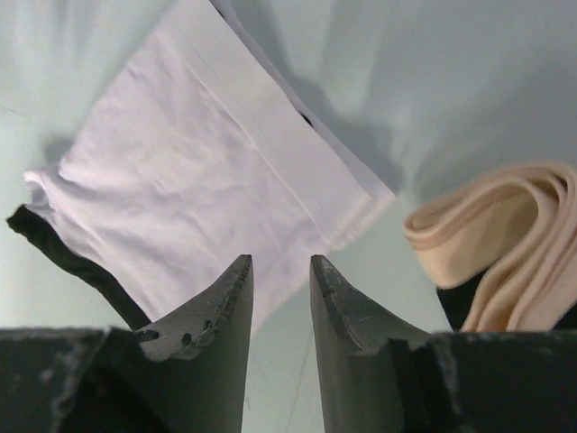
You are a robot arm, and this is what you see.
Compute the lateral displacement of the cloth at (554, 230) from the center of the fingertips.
9.4 centimeters right.
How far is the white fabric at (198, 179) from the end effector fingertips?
11.4 centimeters.
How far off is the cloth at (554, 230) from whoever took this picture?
13.2 centimeters.
